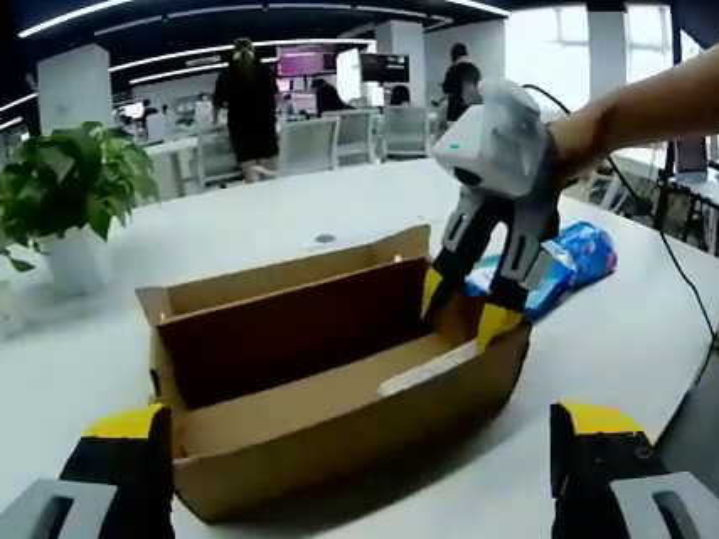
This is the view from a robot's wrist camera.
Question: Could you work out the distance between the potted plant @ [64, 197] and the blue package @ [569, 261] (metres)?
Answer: 0.761 metres.

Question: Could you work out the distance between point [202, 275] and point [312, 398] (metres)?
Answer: 0.338 metres.

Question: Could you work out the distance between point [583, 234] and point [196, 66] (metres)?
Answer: 6.966 metres.

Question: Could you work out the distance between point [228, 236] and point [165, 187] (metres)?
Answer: 2.654 metres.

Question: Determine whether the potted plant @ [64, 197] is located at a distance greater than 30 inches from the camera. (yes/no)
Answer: No.

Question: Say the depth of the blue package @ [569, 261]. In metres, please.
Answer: 0.453 metres.

